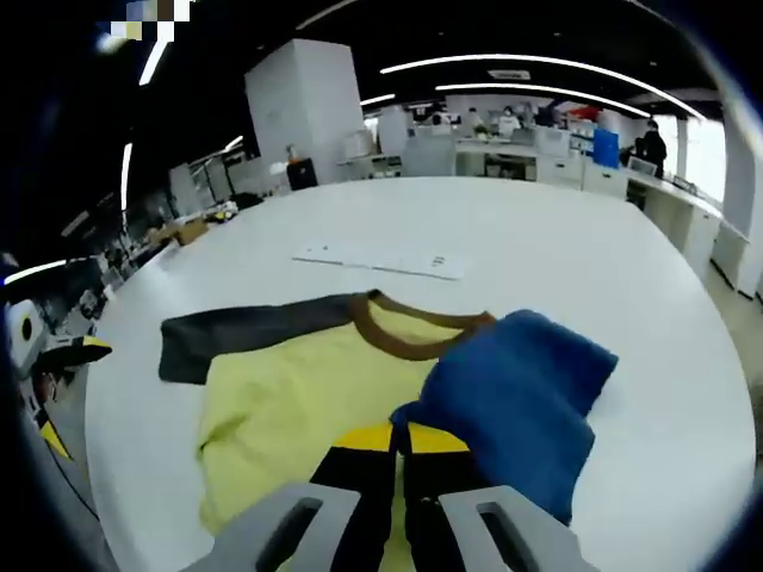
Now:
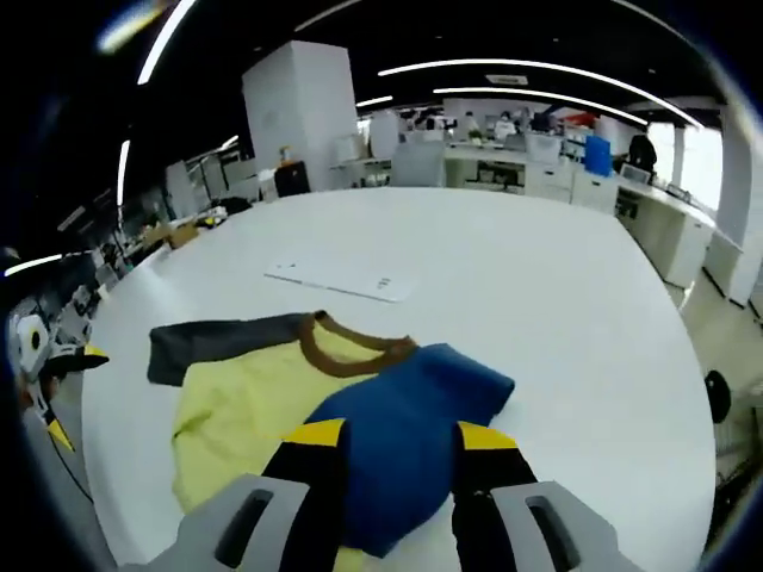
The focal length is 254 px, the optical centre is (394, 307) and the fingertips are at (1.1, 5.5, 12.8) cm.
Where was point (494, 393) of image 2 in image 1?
[598, 367]
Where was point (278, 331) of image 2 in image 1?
[323, 314]
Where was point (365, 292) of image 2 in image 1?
[419, 270]
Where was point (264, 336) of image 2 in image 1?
[306, 321]
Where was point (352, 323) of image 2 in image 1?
[413, 301]
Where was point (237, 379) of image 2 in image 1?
[278, 370]
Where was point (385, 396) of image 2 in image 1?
[492, 367]
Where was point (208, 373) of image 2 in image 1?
[238, 365]
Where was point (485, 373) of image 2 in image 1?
[585, 344]
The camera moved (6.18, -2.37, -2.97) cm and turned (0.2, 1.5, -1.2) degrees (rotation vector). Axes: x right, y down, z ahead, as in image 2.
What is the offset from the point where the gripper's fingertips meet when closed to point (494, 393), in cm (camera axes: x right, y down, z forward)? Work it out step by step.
Match in image 1: (598, 367)
Lens distortion: too large to triangulate
Depth by eye ≈ 17.1 cm
Right of the camera ≈ 7.4 cm
Down from the camera ≈ 6.5 cm
Offset = (right, down, depth) − fingertips = (7.4, 6.5, 17.1) − (1.1, 5.5, 12.8) = (6.3, 1.0, 4.3) cm
Between the fingers? no
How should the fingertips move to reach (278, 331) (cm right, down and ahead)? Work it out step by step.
Match in image 1: (323, 314)
Lens distortion: too large to triangulate
Depth by eye ≈ 29.1 cm
Right of the camera ≈ -14.5 cm
Down from the camera ≈ 3.1 cm
Offset = (right, down, depth) − fingertips = (-14.5, 3.1, 29.1) − (1.1, 5.5, 12.8) = (-15.6, -2.4, 16.3) cm
Between the fingers? no
